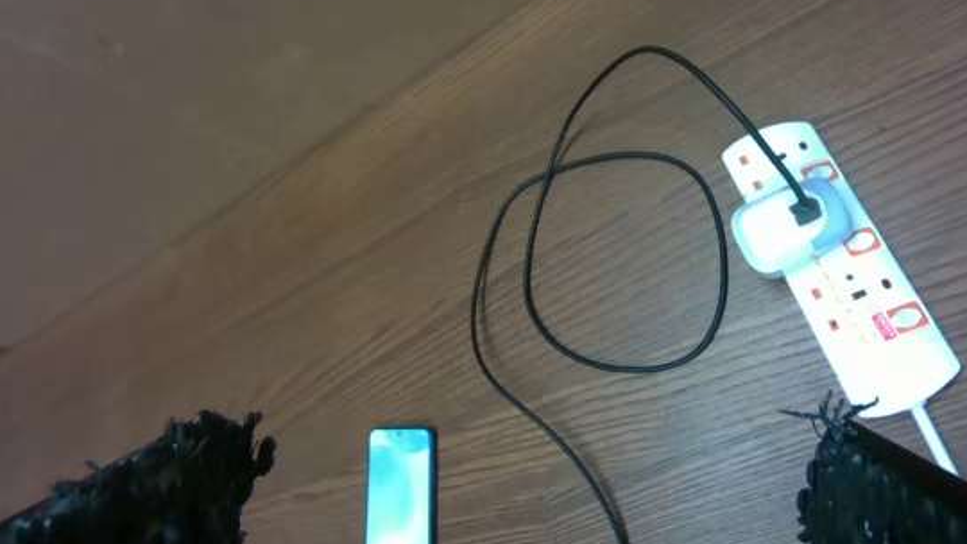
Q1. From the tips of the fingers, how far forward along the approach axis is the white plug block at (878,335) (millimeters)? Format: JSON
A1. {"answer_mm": 231}

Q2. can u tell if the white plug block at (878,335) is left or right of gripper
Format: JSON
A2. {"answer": "right"}

